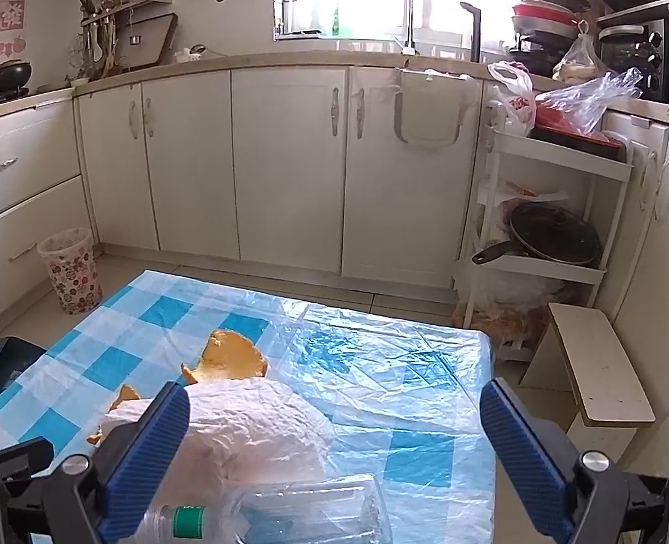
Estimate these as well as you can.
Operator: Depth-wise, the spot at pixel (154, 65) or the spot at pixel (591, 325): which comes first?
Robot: The spot at pixel (591, 325)
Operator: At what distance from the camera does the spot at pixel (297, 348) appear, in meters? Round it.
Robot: 0.4 meters
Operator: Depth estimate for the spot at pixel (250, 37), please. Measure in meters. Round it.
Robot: 1.4 meters
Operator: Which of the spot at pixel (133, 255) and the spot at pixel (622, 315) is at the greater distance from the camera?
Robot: The spot at pixel (133, 255)
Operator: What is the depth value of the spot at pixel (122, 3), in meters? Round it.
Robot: 1.3 meters
